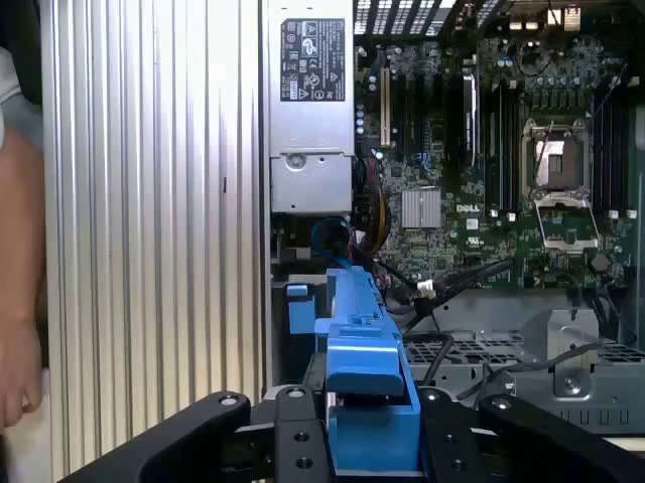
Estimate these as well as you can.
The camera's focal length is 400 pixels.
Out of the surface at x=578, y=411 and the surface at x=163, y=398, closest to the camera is the surface at x=578, y=411.
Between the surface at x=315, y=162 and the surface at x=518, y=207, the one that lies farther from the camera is the surface at x=518, y=207.
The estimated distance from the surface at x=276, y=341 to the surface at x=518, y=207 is 30.1 cm.
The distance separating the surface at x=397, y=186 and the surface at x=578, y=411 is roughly 28.7 cm.
